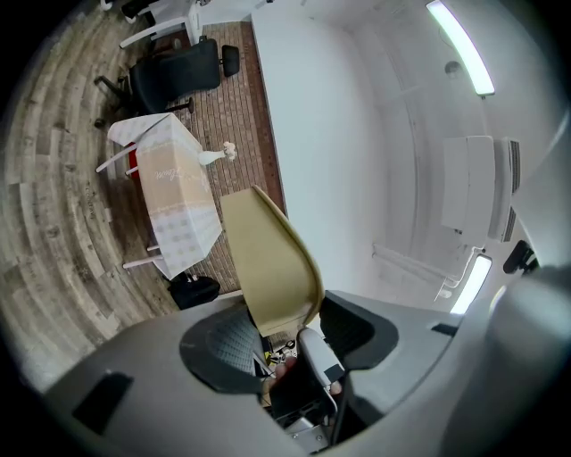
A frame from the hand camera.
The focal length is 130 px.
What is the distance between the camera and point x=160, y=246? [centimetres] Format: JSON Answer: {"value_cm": 57.3}
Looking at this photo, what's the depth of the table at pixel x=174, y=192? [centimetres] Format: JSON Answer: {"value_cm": 55.2}
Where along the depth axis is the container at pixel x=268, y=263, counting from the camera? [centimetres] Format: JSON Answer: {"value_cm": 8.7}
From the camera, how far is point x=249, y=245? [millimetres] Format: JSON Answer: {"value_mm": 92}
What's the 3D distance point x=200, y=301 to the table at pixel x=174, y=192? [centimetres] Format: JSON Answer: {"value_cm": 129.9}
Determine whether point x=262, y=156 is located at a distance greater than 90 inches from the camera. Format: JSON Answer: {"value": false}
